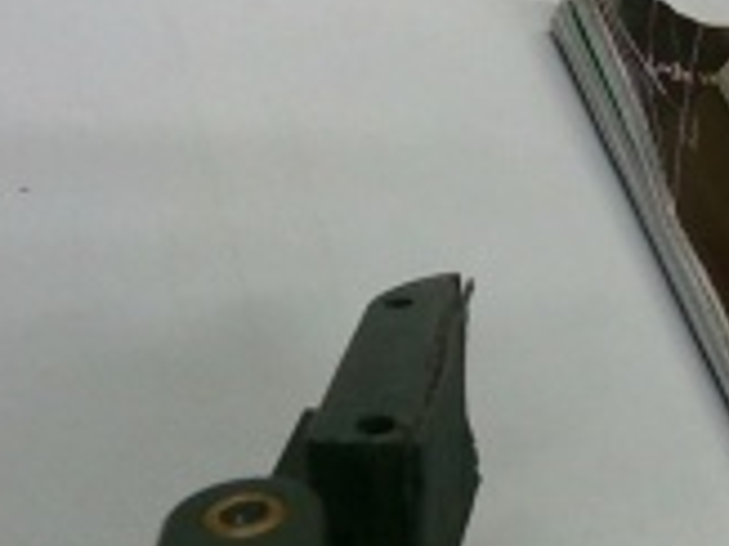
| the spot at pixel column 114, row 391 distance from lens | 14.3 cm |
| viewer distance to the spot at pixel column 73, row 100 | 17.0 cm |
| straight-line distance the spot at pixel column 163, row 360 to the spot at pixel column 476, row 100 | 8.8 cm |
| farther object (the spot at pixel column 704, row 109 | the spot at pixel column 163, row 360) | The spot at pixel column 704, row 109 |
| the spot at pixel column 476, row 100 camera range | 20.0 cm |
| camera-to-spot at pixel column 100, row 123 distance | 16.9 cm |
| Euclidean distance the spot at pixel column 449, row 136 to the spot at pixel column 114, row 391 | 8.3 cm |
